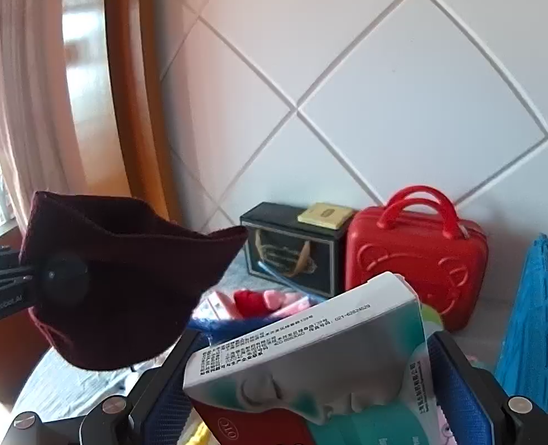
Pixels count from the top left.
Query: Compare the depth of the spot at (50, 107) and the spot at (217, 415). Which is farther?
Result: The spot at (50, 107)
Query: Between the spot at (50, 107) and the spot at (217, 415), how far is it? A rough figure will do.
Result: Around 190 centimetres
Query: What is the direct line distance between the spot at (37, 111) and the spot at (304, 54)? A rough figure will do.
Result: Around 146 centimetres
